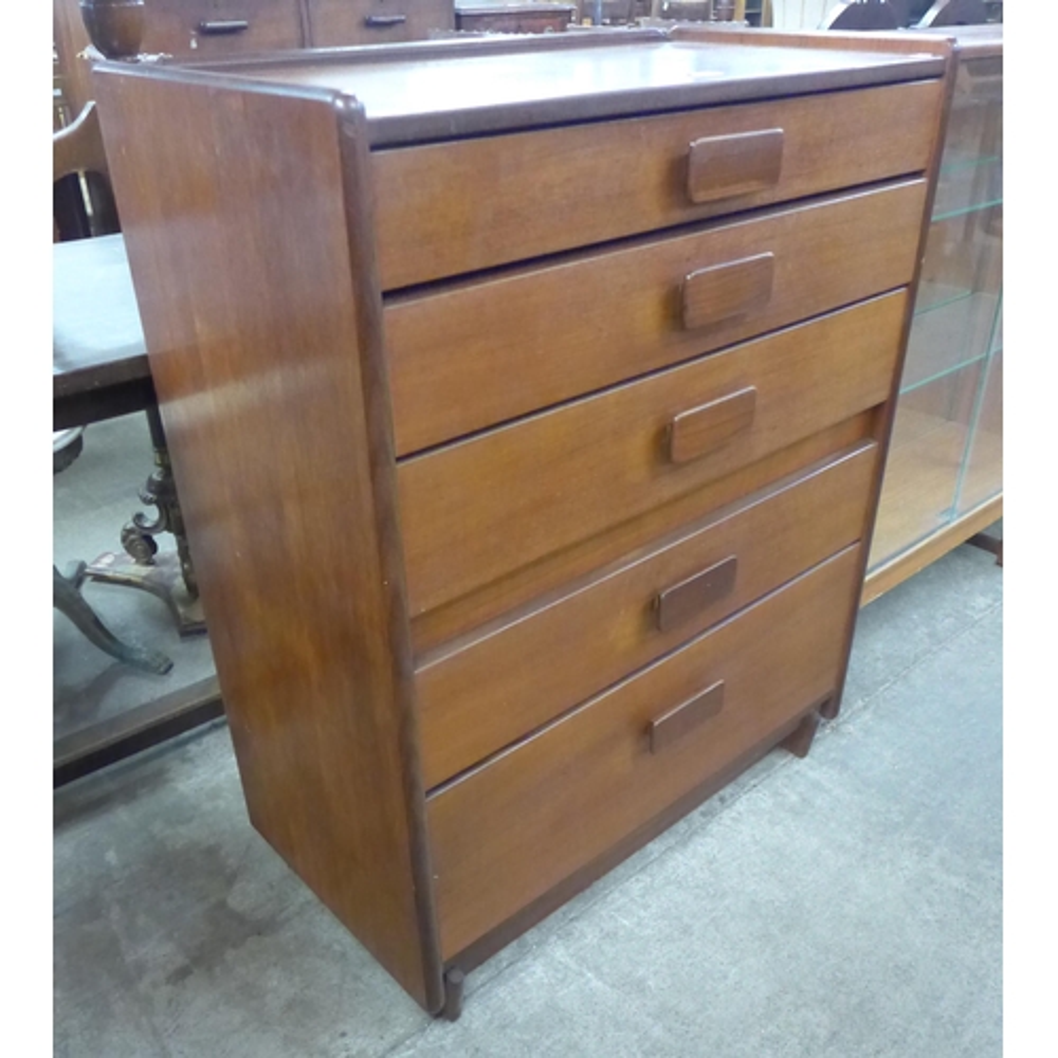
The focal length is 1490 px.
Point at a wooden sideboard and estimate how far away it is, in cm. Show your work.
Location: (519, 434)
Edge pixels: (400, 976), (612, 37)
Span in the image = √((612 − 400)² + (976 − 37)²) = 963 px
Actual span ≈ 95.9 cm
Distance = focal length × actual span / span in the image = 1490 × 95.9 / 963 = 148.4 cm
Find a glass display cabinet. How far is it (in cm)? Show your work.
Location: (953, 343)
Edge pixels: (915, 572), (991, 26)
Span in the image = √((991 − 915)² + (572 − 26)²) = 551 px
Actual span ≈ 83.6 cm
Distance = focal length × actual span / span in the image = 1490 × 83.6 / 551 = 226.1 cm
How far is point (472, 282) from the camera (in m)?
1.30
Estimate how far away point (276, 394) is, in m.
1.39
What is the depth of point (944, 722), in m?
2.11
